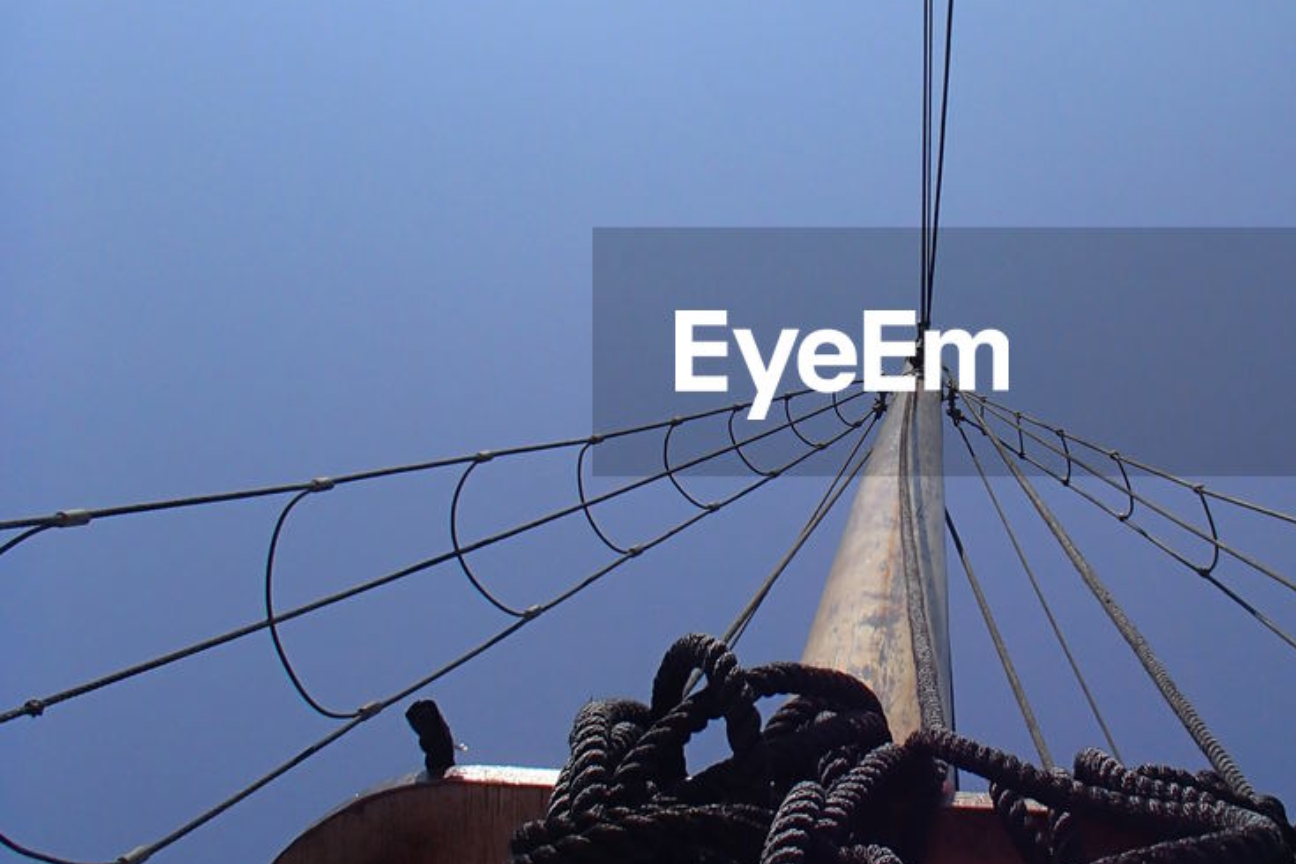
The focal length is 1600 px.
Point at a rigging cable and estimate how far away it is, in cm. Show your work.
Pixel: (1039, 593)
Opposite edges: (953, 413), (1120, 760)
Span in pixels = sqrt((1120 - 953)^2 + (760 - 413)^2) = 385 px
Real span: about 83.9 cm
Depth = focal length * real span / span in pixels = 1600 * 83.9 / 385 = 348.7 cm
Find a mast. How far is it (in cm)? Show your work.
Pixel: (894, 570)
Opposite edges: (894, 737), (912, 390)
Span in pixels = sqrt((912 - 894)^2 + (737 - 390)^2) = 347 px
Real span: about 57.2 cm
Depth = focal length * real span / span in pixels = 1600 * 57.2 / 347 = 263.7 cm
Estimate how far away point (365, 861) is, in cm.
116.2
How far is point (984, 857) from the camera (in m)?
1.17
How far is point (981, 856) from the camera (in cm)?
116.8
